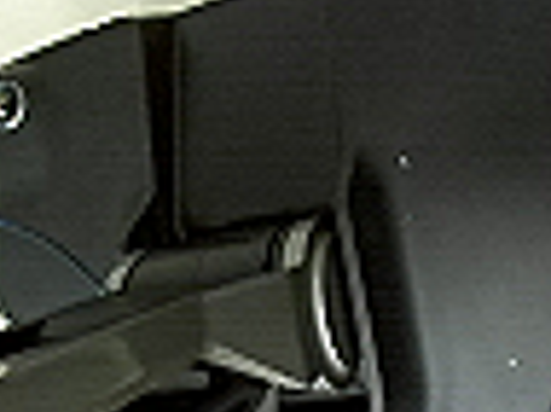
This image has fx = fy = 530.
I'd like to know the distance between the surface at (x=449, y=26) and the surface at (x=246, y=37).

Close to 0.215 m.

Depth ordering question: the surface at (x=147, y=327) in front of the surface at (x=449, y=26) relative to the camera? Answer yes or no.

Yes

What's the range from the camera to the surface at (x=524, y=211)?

Its depth is about 0.358 m.

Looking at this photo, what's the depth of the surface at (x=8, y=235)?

About 0.603 m.

